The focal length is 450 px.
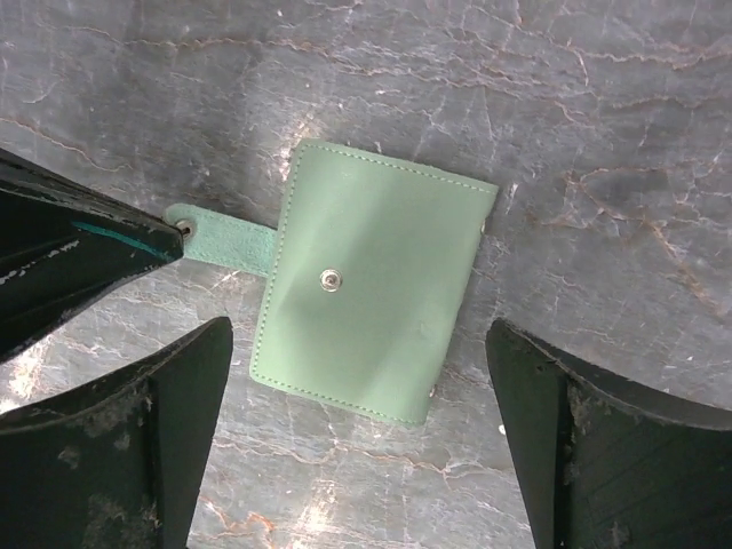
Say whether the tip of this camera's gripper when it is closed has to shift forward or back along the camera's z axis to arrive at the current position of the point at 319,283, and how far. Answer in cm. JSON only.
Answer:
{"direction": "forward", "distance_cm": 3.7}

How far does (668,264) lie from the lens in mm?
176

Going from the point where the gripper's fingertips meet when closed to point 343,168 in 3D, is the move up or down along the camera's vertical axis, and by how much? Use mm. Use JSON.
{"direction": "up", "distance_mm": 61}

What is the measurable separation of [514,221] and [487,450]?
103 mm

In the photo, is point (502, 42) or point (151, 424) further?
point (502, 42)

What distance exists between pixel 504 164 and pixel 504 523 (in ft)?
0.538

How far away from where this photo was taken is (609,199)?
17.4 cm

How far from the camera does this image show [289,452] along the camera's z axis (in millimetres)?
215

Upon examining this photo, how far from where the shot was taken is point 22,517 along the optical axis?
0.061 m

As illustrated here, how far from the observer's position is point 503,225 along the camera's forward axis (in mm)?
181

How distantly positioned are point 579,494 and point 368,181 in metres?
0.128

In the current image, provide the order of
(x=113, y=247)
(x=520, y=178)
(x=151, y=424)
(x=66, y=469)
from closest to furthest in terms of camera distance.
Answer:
(x=66, y=469) < (x=151, y=424) < (x=113, y=247) < (x=520, y=178)

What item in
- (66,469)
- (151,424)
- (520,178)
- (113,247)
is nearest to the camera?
(66,469)

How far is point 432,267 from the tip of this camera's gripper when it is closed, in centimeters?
4.9

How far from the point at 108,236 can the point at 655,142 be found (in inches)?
7.92

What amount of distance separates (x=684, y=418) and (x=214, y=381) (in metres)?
0.113

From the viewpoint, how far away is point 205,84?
18.4cm

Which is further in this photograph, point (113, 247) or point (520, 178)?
point (520, 178)

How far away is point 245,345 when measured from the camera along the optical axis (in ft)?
0.677

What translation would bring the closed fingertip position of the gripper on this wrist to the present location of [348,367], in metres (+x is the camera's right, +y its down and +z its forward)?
(-0.005, 0.022, 0.043)

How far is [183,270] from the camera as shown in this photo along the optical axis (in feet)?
0.664

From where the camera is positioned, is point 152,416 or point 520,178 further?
point 520,178

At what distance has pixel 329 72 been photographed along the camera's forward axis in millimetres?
177

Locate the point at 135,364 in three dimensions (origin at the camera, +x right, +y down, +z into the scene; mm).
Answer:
(-54, 21, 105)

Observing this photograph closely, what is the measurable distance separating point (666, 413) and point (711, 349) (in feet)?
0.469

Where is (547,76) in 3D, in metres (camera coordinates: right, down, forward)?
(0.069, -0.076, 0.168)

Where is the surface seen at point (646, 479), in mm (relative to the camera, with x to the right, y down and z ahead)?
(43, 31, 67)
